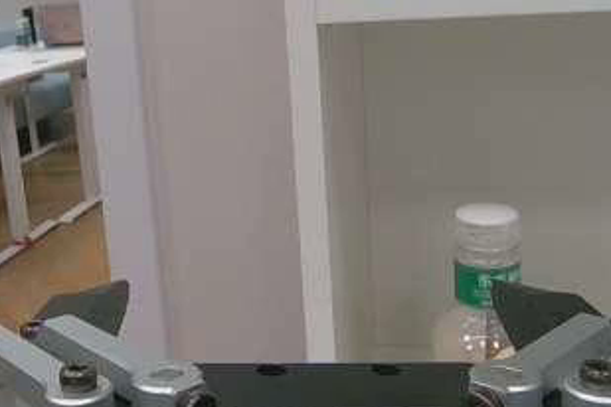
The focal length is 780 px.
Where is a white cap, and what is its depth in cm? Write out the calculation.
Position in the image: (487, 226)
Edge pixels: (455, 227), (519, 227)
Span in pixels = 519 - 455 = 64 px
Real span: about 3.8 cm
Depth = focal length * real span / span in pixels = 780 * 3.8 / 64 = 46.3 cm
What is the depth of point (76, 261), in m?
2.99
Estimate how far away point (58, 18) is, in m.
4.20
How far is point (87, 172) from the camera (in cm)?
378.7
